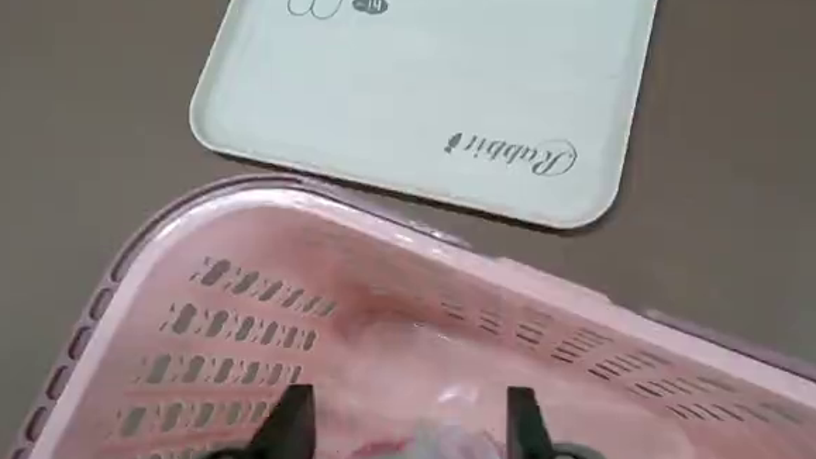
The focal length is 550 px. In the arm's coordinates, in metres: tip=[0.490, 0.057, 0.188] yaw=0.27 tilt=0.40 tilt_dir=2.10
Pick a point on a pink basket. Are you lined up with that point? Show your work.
Pink basket: at (264, 285)
Spot straight below the gripper: (464, 394)
Offset right in the image: about -0.086 m
Offset up in the image: about 0.051 m
Image right, in the arm's axes = (cos(yaw), sin(yaw)) = (cos(0.27), sin(0.27)) = (0.964, 0.267)
Image up, in the arm's axes = (-sin(yaw), cos(yaw)) = (-0.267, 0.964)
Move = offset right * image right + offset up * image up = -0.086 * (0.964, 0.267) + 0.051 * (-0.267, 0.964) = (-0.097, 0.026) m
Goal = tip + move = (0.490, 0.057) + (-0.097, 0.026) = (0.393, 0.083) m
Length of the move = sqrt((-0.097)^2 + 0.026^2) = 0.100 m
Lined up (within 0.02 m)? 0.100 >= 0.02, so no
